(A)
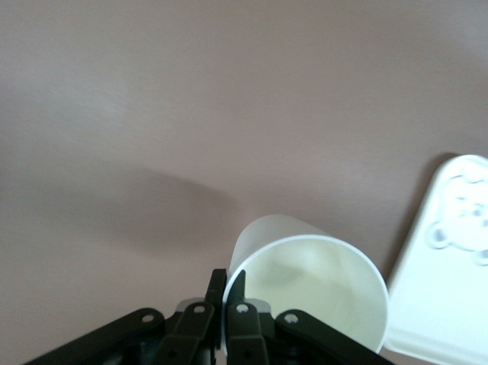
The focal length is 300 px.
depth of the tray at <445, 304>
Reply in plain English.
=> The depth at the tray at <445, 304> is 32.1 cm.
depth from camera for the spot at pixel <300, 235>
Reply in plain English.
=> The z-distance from the camera to the spot at pixel <300, 235> is 14.2 cm.
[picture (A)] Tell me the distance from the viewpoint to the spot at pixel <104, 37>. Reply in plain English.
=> Seen from the camera, the spot at pixel <104, 37> lies at a depth of 25.5 cm.
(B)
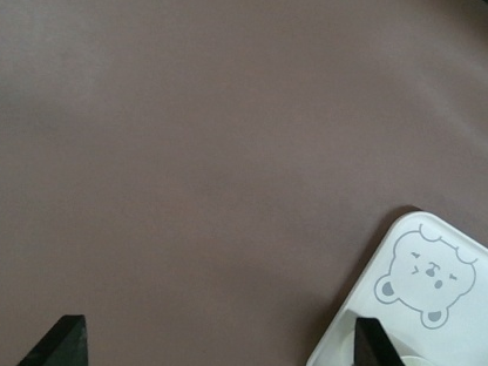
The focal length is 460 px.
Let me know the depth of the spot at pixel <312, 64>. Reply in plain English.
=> Judging by eye, the spot at pixel <312, 64> is 42.6 cm from the camera.
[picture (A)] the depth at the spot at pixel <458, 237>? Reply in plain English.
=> The distance from the camera to the spot at pixel <458, 237> is 31.4 cm.
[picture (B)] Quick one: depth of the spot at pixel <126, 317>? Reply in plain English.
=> In camera coordinates, the spot at pixel <126, 317> has a depth of 43.7 cm.
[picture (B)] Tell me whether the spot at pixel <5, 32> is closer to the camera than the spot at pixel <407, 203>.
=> yes
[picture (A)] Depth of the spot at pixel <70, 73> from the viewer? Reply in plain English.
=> The distance from the camera to the spot at pixel <70, 73> is 25.5 cm.
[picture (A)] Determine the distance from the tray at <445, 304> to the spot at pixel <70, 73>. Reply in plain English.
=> Going straight from the tray at <445, 304> to the spot at pixel <70, 73> covers 44.2 cm.
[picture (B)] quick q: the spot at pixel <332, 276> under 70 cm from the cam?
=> yes
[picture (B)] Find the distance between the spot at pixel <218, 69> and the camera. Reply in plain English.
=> The spot at pixel <218, 69> has a depth from the camera of 41.5 cm.
